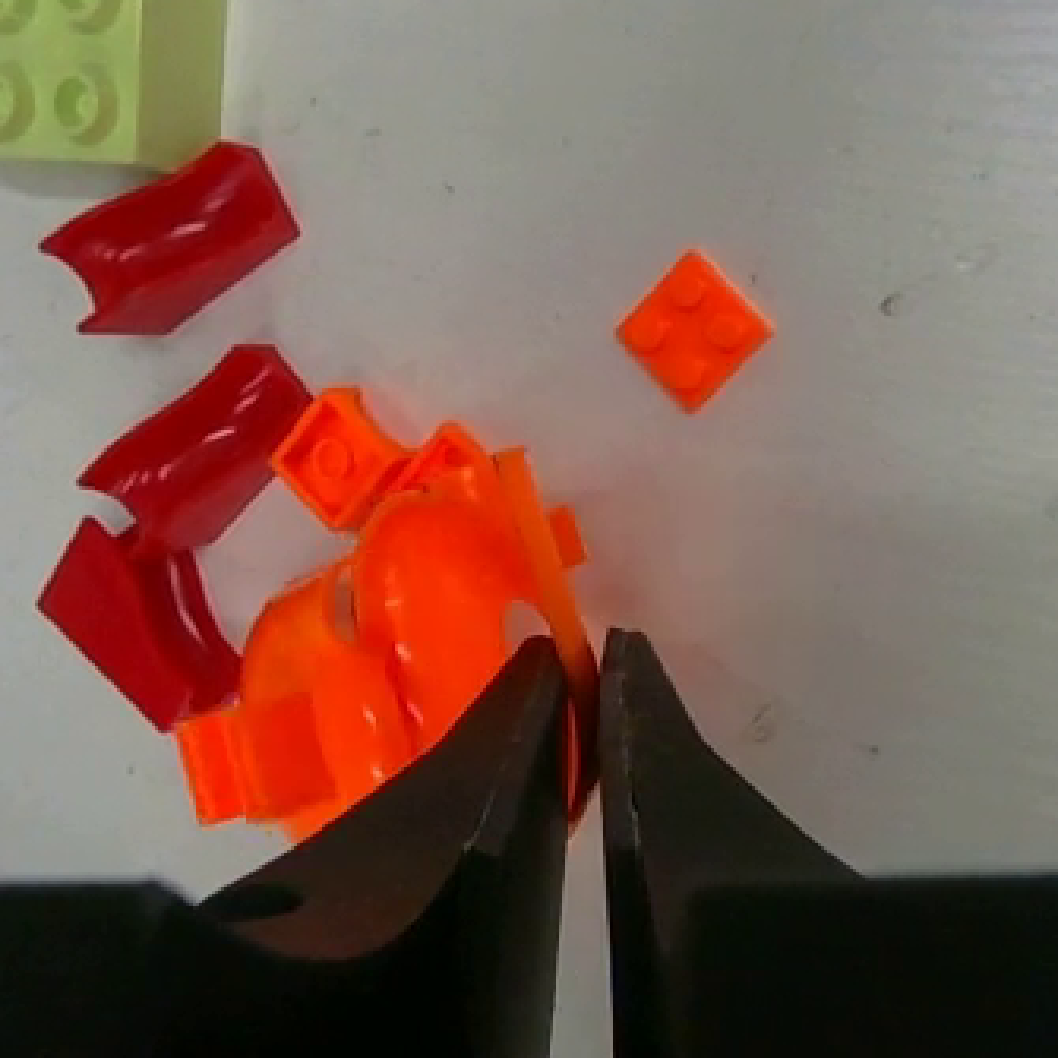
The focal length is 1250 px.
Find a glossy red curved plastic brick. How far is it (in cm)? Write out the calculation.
Location: (172, 244)
Edges: (89, 292), (279, 192)
Apparent span = √((279 - 89)² + (292 - 192)²) = 215 px
Actual span ≈ 3.3 cm
Depth = focal length · actual span / apparent span = 1250 · 3.3 / 215 = 19.2 cm
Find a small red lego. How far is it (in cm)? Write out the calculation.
Location: (693, 330)
Edges: (651, 373), (736, 288)
Apparent span = √((736 - 651)² + (373 - 288)²) = 120 px
Actual span ≈ 1.7 cm
Depth = focal length · actual span / apparent span = 1250 · 1.7 / 120 = 17.7 cm
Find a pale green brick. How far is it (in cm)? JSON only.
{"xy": [90, 39], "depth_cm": 18.1}
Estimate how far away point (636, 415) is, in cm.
17.8
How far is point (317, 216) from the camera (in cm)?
19.2
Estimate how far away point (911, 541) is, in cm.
16.6
